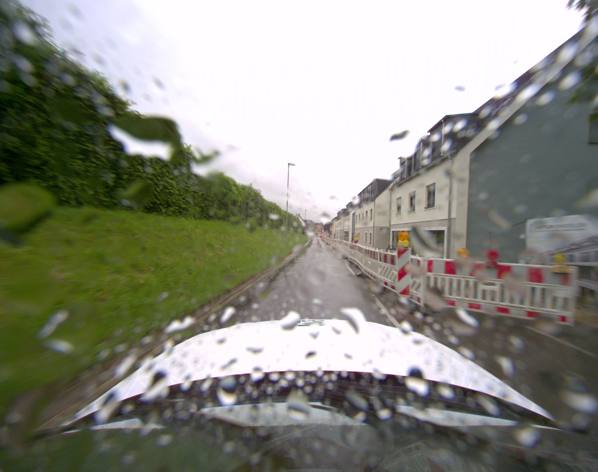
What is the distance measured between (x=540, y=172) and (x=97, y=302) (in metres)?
16.4

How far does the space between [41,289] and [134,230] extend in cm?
265

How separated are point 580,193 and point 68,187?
772 inches

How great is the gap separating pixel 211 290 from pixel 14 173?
4862mm

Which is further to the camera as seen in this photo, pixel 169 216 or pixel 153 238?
pixel 169 216

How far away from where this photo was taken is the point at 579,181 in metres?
10.5

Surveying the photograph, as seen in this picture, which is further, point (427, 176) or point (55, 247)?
point (427, 176)

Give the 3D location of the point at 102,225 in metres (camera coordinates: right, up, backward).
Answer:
(-4.22, 0.18, -4.70)

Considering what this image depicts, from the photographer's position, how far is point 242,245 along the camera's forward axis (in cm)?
1068

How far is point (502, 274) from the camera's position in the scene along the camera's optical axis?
402cm

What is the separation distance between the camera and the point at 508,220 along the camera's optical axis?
10.8 metres

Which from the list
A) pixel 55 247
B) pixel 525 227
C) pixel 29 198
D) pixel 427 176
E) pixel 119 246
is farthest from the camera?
pixel 427 176

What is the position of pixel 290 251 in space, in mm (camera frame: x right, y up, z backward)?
(-1009, -1327, -18256)

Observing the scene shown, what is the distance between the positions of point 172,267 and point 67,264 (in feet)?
5.91

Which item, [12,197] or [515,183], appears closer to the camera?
[12,197]

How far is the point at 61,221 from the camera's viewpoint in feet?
13.7

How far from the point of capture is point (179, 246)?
6332 millimetres

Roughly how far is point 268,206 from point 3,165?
22949 millimetres

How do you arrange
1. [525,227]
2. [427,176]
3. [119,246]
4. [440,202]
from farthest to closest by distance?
[427,176] > [440,202] > [525,227] > [119,246]

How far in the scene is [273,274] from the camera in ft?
28.2

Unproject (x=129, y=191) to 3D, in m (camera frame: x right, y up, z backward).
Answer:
(-5.94, 1.46, -7.65)

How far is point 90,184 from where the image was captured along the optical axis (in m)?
6.08

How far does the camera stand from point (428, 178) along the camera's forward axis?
13.4 meters
